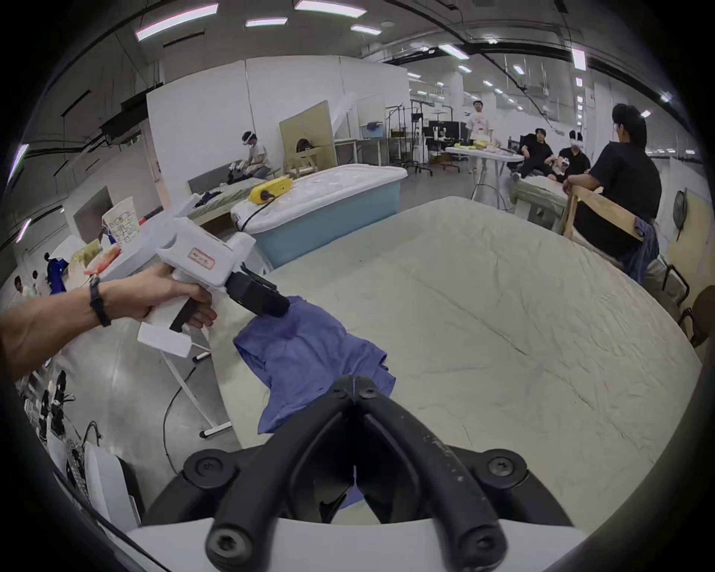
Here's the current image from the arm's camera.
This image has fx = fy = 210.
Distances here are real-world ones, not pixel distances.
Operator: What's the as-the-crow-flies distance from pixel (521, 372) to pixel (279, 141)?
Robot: 4.67 meters
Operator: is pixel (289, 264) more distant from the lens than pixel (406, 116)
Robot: no
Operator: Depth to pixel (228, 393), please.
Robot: 0.31 meters
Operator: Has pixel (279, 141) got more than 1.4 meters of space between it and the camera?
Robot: yes
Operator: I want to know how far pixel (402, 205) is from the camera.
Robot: 2.28 meters
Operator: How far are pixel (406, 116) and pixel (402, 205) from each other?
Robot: 3.86 meters
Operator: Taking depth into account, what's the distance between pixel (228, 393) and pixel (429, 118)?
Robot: 6.71 meters
